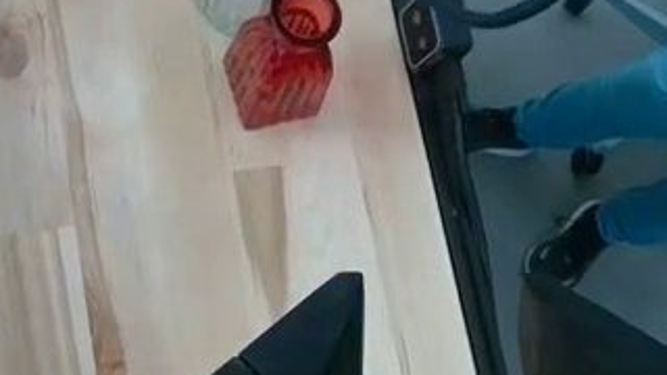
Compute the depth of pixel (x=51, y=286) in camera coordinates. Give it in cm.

I'd say 39.1 centimeters.

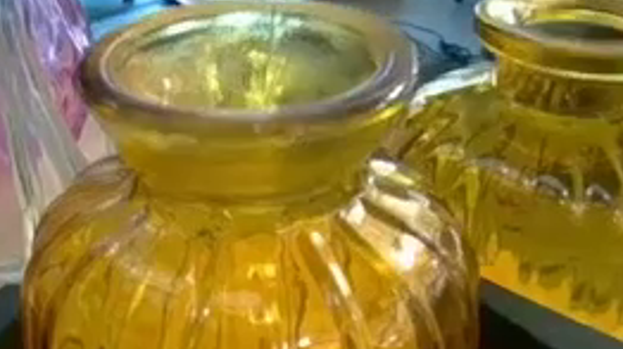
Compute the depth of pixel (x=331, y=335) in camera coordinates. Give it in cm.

I'd say 7.8 centimeters.

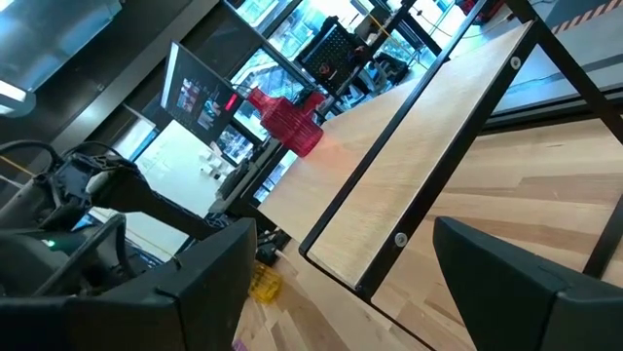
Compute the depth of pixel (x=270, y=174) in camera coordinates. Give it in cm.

I'd say 126.2 centimeters.

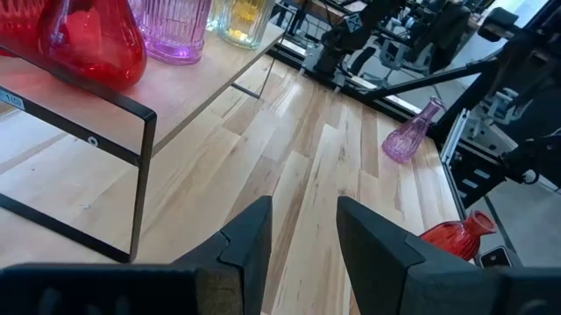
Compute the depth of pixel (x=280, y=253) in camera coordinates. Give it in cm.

I'd say 34.6 centimeters.

